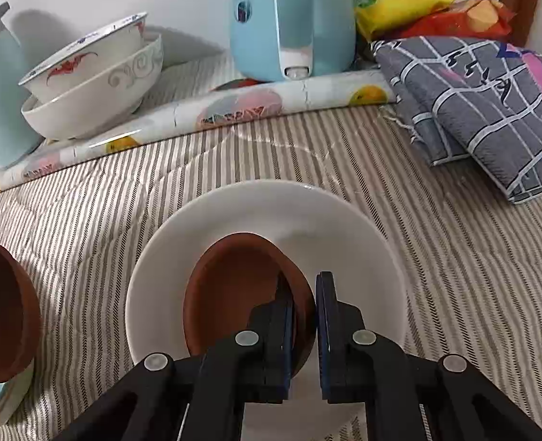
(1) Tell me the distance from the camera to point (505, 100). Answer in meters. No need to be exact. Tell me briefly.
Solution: Looks like 0.20 metres.
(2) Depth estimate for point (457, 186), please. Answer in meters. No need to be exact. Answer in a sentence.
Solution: It's roughly 0.20 metres from the lens.
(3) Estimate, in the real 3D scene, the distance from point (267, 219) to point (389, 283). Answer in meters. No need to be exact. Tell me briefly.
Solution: About 0.07 metres.
